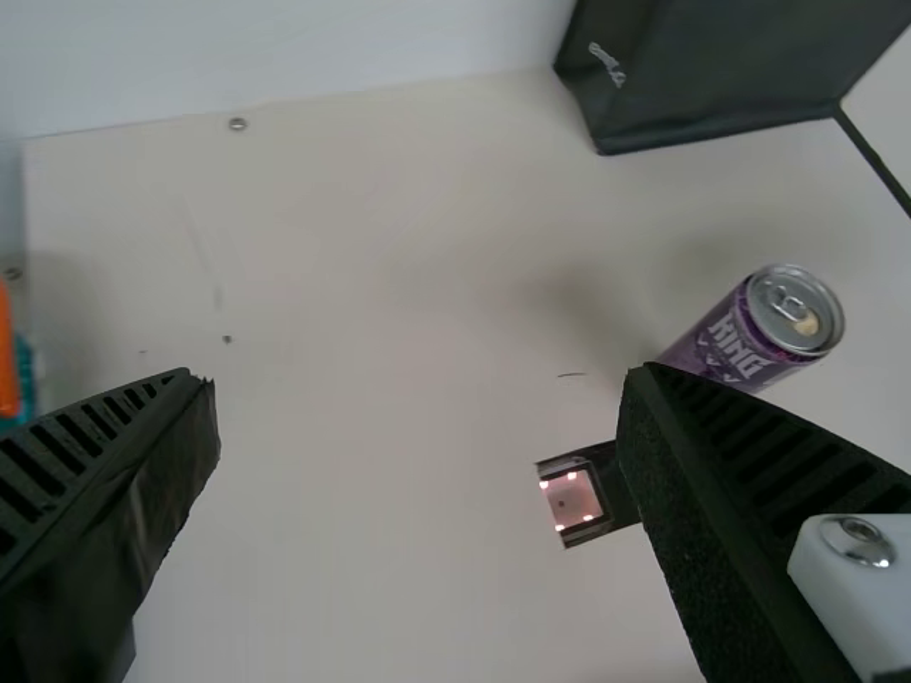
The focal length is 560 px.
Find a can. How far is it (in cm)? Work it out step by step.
Location: (757, 332)
Endpoints: (721, 299), (789, 374)
Span in pixels = sqrt((789 - 721)^2 + (374 - 299)^2) = 101 px
Real span: about 5.3 cm
Depth = focal length * real span / span in pixels = 560 * 5.3 / 101 = 29.4 cm
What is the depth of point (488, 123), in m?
0.517
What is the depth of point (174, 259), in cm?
42.3
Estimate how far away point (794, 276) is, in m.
0.301
